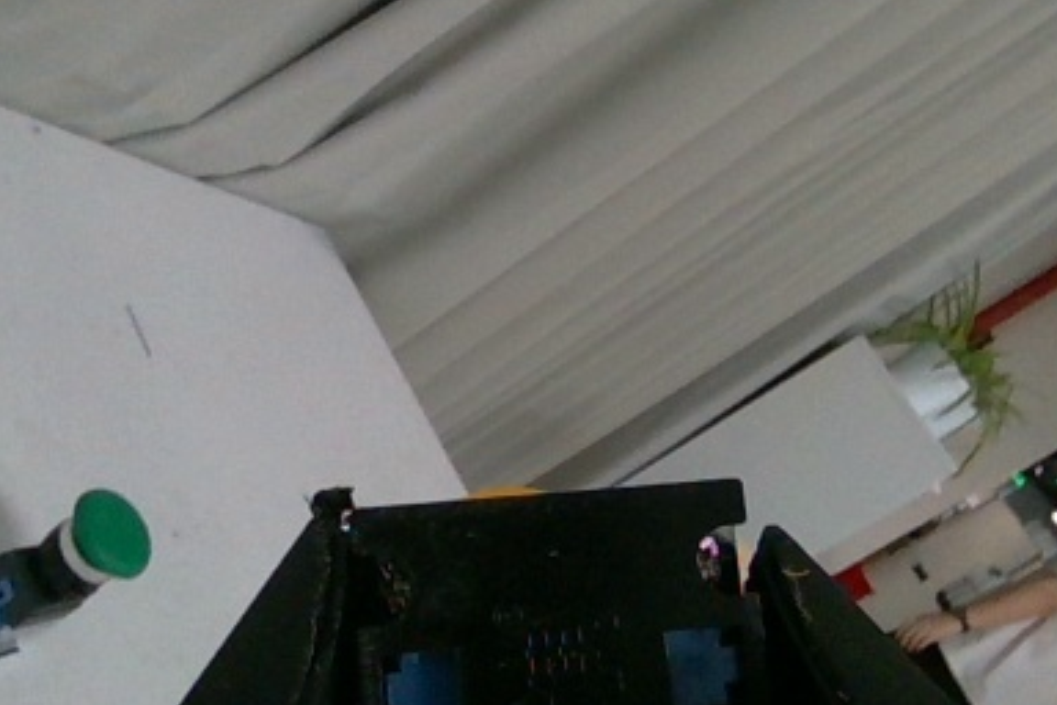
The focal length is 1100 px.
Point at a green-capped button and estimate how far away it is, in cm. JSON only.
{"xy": [114, 541], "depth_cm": 42.4}
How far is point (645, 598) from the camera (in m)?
0.086
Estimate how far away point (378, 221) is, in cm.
106.6
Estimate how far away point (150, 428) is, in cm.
62.6
